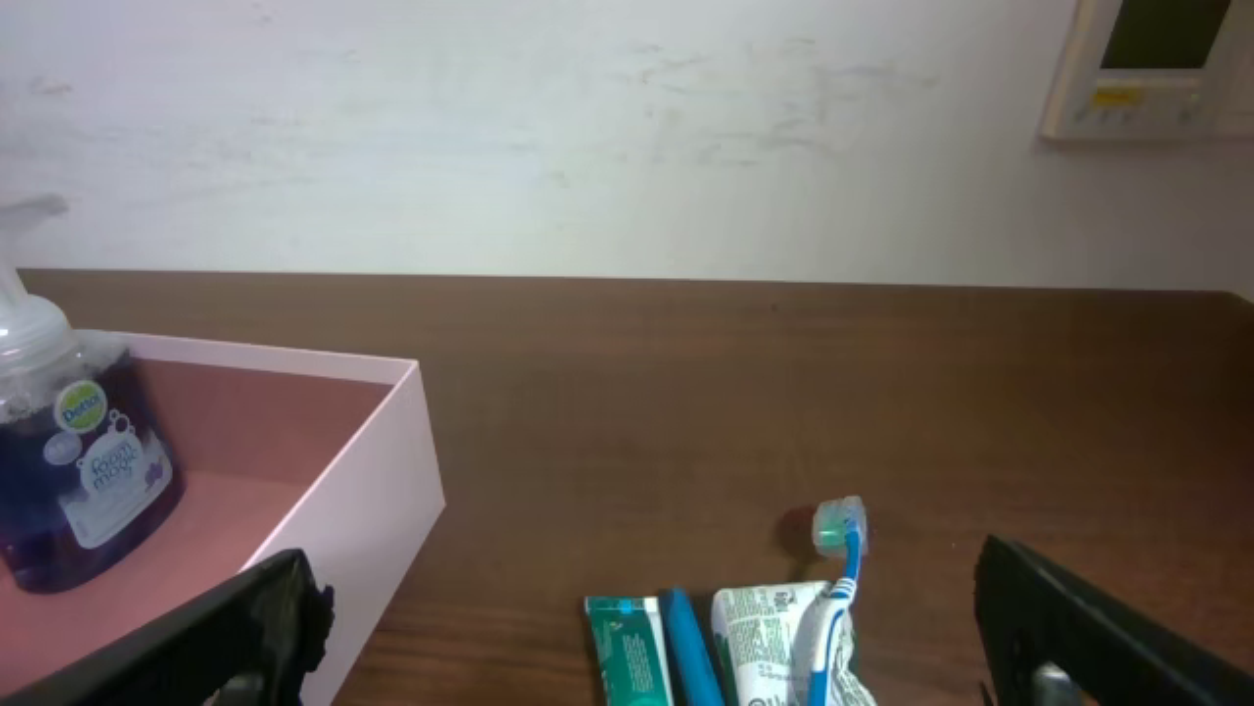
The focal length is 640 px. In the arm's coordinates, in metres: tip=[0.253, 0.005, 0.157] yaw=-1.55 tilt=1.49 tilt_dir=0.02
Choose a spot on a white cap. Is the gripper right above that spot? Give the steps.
White cap: at (36, 336)
Where the gripper would land: below the image
Error right in the image ≈ -0.249 m
Error up in the image ≈ 0.168 m
Image right, in the arm's axes = (cos(yaw), sin(yaw)) = (cos(-1.55), sin(-1.55)) = (0.021, -1.000)
Image up, in the arm's axes = (-sin(yaw), cos(yaw)) = (1.000, 0.021)
Move = error right * image right + error up * image up = -0.249 * (0.021, -1.000) + 0.168 * (1.000, 0.021) = (0.163, 0.253) m
Target = tip + move = (0.253, 0.005) + (0.163, 0.253) = (0.416, 0.258) m
Length of the move = sqrt(0.163^2 + 0.253^2) = 0.301 m
Lined up (within 0.02 m)? 0.301 >= 0.02, so no
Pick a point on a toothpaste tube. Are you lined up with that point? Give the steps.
Toothpaste tube: at (624, 618)
Where the gripper would land: below the image
Error right in the image ≈ 0.001 m
Error up in the image ≈ 0.118 m
Image right, in the arm's axes = (cos(yaw), sin(yaw)) = (cos(-1.55), sin(-1.55)) = (0.021, -1.000)
Image up, in the arm's axes = (-sin(yaw), cos(yaw)) = (1.000, 0.021)
Move = error right * image right + error up * image up = 0.001 * (0.021, -1.000) + 0.118 * (1.000, 0.021) = (0.118, 0.001) m
Target = tip + move = (0.253, 0.005) + (0.118, 0.001) = (0.371, 0.006) m
Length of the move = sqrt(0.118^2 + 0.001^2) = 0.118 m
Lined up (within 0.02 m)? 0.118 >= 0.02, so no
